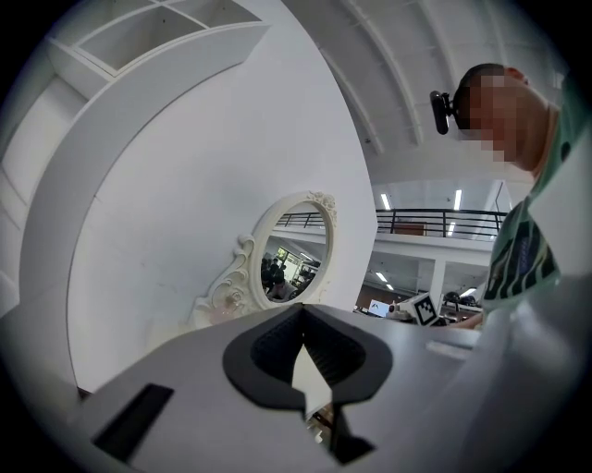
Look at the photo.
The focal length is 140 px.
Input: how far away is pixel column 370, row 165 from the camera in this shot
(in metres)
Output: roughly 4.577 metres
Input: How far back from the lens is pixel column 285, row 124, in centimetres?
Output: roughly 60.5 centimetres
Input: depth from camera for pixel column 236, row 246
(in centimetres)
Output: roughly 51.4 centimetres
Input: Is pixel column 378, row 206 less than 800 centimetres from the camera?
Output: yes
